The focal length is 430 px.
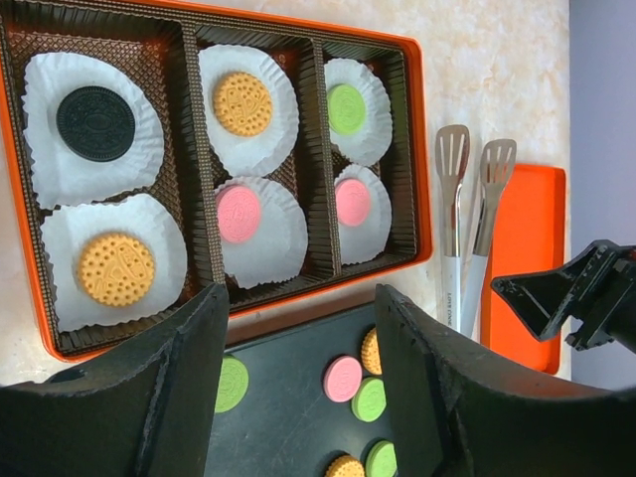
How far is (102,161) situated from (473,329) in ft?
1.57

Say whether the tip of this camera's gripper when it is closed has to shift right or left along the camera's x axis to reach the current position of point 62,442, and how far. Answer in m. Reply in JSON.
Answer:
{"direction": "left", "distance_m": 0.025}

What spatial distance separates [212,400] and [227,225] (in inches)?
8.27

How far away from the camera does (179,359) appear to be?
0.09 metres

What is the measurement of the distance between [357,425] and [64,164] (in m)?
0.36

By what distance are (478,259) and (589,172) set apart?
368 millimetres

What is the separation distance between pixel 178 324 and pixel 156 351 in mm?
18

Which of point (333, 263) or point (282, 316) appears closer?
point (333, 263)

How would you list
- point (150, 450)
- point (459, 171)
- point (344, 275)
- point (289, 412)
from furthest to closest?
point (459, 171) > point (289, 412) > point (344, 275) > point (150, 450)

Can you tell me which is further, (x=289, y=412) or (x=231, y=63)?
(x=289, y=412)

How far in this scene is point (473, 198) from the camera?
1.791ft

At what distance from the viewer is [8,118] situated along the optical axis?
0.20 metres

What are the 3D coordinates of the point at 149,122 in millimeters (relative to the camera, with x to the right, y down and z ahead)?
(-115, -79, 287)

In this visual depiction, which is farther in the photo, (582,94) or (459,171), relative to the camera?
(582,94)

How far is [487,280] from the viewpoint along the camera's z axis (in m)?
0.57

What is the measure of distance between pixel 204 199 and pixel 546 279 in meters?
0.31

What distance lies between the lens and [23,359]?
25.9cm

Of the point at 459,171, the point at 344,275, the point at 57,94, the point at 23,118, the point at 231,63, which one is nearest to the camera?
the point at 23,118

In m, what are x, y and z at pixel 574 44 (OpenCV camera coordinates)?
(0.442, -0.335, 0.751)

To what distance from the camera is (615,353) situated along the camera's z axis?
0.77 meters

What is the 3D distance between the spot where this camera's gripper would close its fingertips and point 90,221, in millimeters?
181

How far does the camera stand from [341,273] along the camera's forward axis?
35.7 centimetres

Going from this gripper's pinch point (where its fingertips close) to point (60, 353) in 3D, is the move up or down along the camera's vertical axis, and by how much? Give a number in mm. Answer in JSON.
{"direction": "down", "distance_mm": 43}

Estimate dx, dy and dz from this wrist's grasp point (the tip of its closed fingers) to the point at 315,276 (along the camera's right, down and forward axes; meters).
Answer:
(0.004, 0.012, 0.207)

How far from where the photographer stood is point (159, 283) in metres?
0.30

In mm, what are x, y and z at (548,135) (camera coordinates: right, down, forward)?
(348, -156, 661)

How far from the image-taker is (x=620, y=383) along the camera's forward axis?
0.77m
